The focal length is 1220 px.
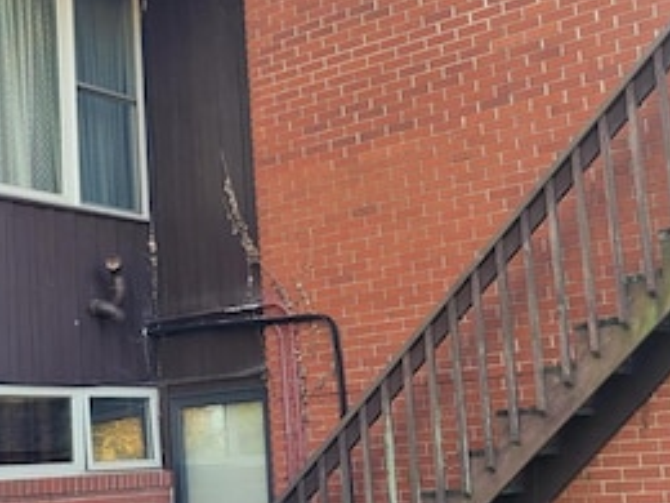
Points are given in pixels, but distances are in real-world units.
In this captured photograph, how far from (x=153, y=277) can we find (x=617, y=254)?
3793 mm

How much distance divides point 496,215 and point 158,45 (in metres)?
3.11

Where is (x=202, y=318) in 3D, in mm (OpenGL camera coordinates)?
(-916, -463, -8356)

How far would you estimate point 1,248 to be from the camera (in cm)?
755

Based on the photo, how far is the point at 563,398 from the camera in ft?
19.9

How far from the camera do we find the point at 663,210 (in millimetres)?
6652

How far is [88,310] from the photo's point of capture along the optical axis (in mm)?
8098

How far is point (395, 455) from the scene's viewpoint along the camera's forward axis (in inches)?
275

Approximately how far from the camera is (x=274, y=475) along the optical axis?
8.05m

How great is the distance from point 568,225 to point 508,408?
1.25 meters

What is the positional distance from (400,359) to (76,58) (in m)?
3.54

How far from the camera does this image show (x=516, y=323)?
710 centimetres

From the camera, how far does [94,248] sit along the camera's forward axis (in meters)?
8.24

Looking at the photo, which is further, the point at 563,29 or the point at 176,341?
the point at 176,341

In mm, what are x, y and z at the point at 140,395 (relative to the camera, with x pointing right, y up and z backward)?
(-1355, -1005, -8408)

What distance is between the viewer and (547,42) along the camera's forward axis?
7.26 meters

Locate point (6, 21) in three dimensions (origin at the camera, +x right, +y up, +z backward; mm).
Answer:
(-2176, 1515, -8024)

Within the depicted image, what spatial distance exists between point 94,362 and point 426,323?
2708 millimetres

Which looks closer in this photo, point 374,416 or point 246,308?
point 374,416

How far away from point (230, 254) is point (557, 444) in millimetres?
2745
